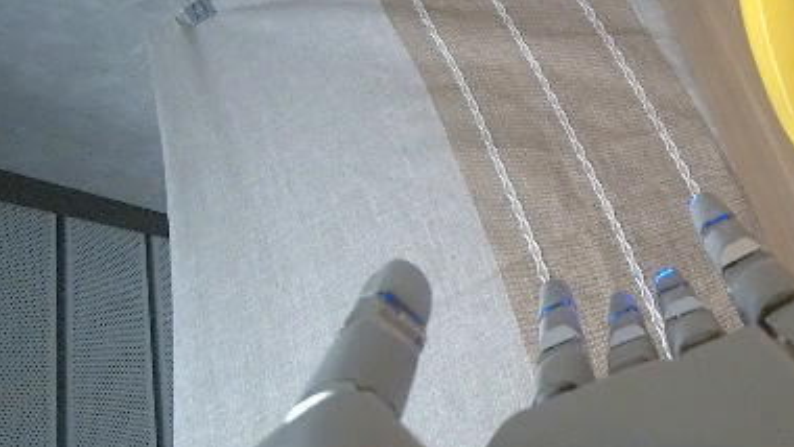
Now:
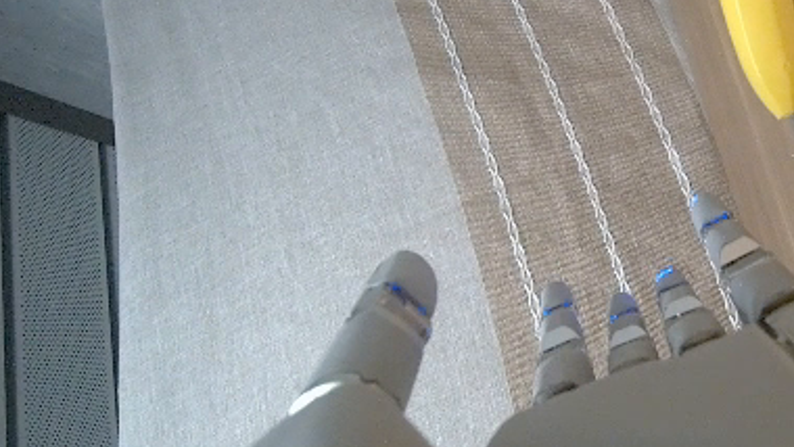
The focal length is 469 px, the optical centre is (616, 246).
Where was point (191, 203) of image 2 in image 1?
[240, 290]
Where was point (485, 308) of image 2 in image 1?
[529, 373]
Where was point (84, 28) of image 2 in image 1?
[136, 130]
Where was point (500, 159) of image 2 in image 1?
[534, 223]
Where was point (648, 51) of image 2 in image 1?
[670, 108]
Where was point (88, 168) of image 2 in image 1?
[136, 258]
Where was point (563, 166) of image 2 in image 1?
[596, 225]
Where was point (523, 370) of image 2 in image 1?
hidden
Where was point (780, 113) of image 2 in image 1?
out of view
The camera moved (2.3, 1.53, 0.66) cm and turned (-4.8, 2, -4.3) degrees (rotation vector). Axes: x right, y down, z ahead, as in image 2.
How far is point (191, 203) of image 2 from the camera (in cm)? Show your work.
In image 1: (240, 290)
Lens distortion: small
With the camera's turn undone = (240, 290) rotated by (4.8, -2, 4.3) degrees = (212, 222)
Parallax in x = 212 - 191 = 21 px
Pixels from centre = 212 - 616 = -404 px
Depth = (focal length × move right - pixels from centre × move ahead) / parallax = (469 × 2.3 - (-404) × 0.66) / 21 = (1078.7 - (-266.64)) / 21 = 1345.34 / 21 = 64.1 cm
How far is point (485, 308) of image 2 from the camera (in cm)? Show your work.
In image 1: (529, 373)
Lens distortion: small, but non-square pixels can throw off triangulation
Depth by eye ≈ 54.7 cm
